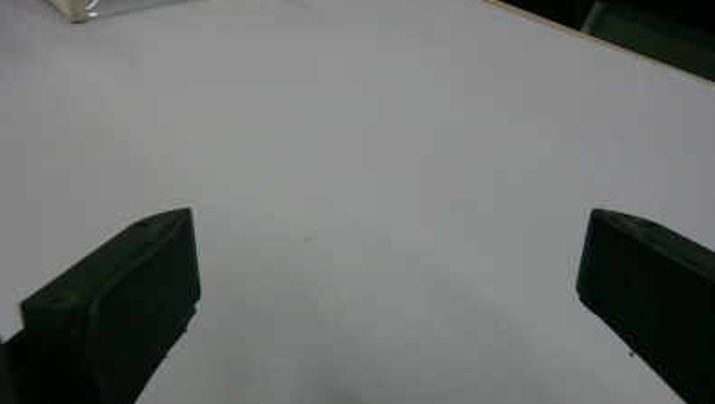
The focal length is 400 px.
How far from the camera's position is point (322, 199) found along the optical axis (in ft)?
0.648

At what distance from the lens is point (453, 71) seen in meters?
0.313

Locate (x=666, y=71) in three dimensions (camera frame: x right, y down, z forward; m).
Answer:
(0.290, -0.122, 0.369)

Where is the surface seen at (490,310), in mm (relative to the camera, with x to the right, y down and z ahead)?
(56, 45, 166)

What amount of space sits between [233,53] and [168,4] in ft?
0.337

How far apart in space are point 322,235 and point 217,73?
0.154 m

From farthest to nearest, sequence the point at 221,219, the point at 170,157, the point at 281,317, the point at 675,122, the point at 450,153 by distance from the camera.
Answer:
the point at 675,122 > the point at 450,153 > the point at 170,157 > the point at 221,219 > the point at 281,317

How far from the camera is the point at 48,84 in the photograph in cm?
23.4

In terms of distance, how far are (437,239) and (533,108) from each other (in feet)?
0.525

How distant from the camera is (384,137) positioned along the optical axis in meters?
0.240

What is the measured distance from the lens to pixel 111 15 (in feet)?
1.002

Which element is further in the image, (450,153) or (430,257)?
(450,153)

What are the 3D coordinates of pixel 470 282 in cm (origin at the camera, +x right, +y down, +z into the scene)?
(5.0, 3.6, 17.5)

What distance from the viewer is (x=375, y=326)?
154mm

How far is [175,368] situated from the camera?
133 mm

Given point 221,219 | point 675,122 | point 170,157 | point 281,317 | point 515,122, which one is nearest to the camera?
point 281,317

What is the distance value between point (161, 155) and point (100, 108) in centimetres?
5.8

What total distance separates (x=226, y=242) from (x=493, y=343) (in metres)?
0.118

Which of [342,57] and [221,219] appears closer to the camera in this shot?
[221,219]

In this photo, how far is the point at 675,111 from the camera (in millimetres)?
316

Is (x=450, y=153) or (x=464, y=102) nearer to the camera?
(x=450, y=153)

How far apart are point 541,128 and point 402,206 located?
135mm

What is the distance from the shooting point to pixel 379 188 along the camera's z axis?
20.9 centimetres
